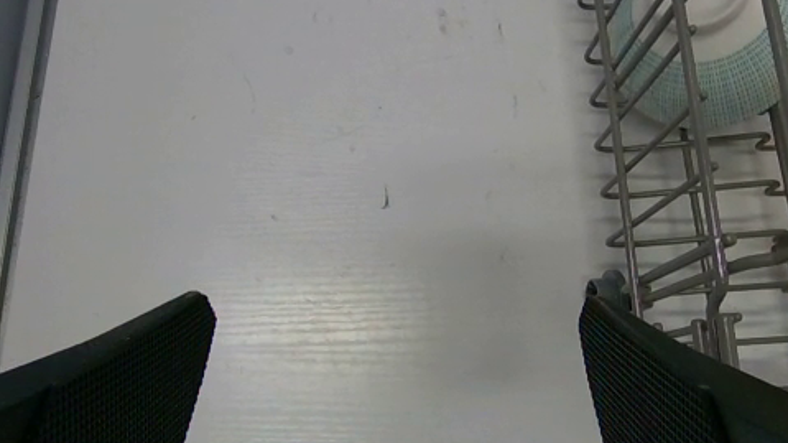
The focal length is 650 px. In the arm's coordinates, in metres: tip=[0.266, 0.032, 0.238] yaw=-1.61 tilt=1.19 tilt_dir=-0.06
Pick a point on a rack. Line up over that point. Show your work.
Rack: at (744, 264)
Spot straight below the gripper: (387, 385)
Gap right in the picture ≈ 0.128 m
Gap up in the picture ≈ 0.033 m
Picture right, in the arm's axes = (cos(yaw), sin(yaw)) = (cos(-1.61), sin(-1.61)) = (-0.039, -0.999)
Picture up, in the arm's axes = (-sin(yaw), cos(yaw)) = (0.999, -0.039)
Move = gap right × picture right + gap up × picture up = 0.128 × (-0.039, -0.999) + 0.033 × (0.999, -0.039) = (0.028, -0.129) m
New position = tip + move = (0.266, 0.032) + (0.028, -0.129) = (0.294, -0.097) m
Distance to move = √(0.028² + (-0.129)²) = 0.132 m
Lined up already (within 0.02 m)? 0.132 ≥ 0.02, so no
